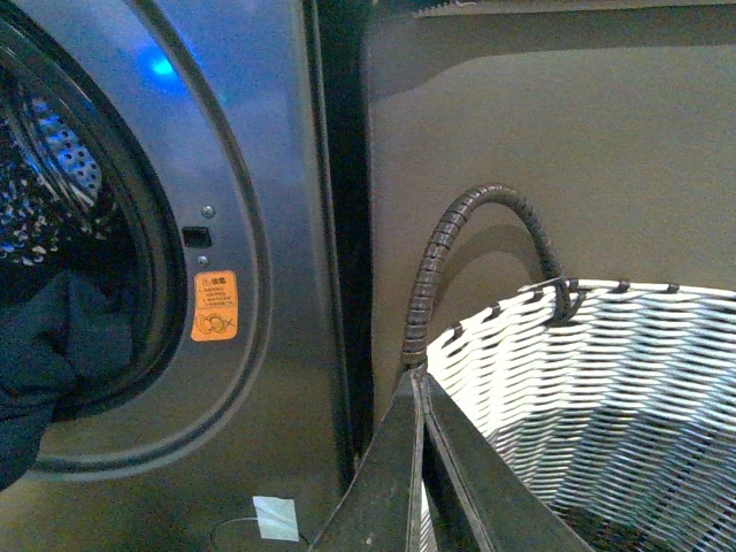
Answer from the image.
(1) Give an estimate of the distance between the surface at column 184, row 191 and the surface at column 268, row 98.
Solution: 85mm.
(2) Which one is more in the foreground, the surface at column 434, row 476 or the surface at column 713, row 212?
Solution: The surface at column 434, row 476.
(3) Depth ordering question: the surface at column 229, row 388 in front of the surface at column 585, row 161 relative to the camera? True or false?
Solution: False.
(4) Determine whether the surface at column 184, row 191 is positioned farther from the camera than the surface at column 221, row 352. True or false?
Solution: False.
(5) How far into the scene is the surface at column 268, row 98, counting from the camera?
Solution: 257mm.
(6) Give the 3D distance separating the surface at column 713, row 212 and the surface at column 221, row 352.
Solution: 354mm.
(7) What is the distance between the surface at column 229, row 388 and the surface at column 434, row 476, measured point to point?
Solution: 320mm.
